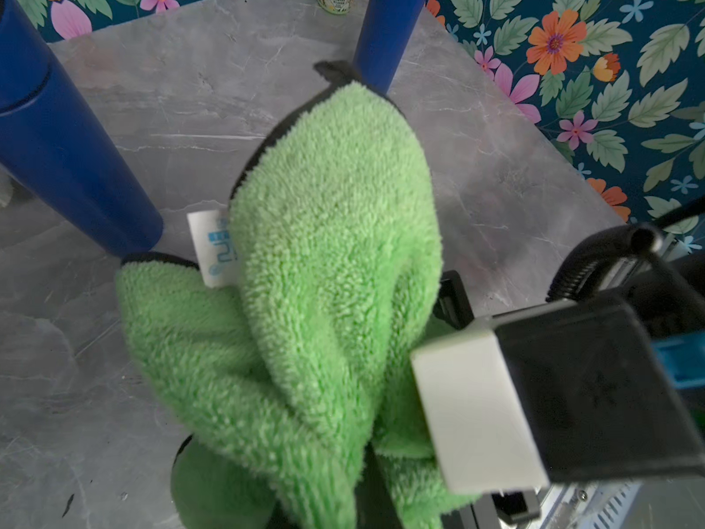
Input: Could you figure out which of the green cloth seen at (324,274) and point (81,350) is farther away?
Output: point (81,350)
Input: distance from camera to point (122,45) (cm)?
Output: 39.4
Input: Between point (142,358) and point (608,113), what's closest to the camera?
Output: point (142,358)
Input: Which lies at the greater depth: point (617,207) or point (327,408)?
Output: point (617,207)
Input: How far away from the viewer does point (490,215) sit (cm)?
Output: 46.0
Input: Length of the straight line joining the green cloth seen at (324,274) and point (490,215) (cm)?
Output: 44.5
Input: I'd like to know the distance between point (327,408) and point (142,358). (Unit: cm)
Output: 5.4
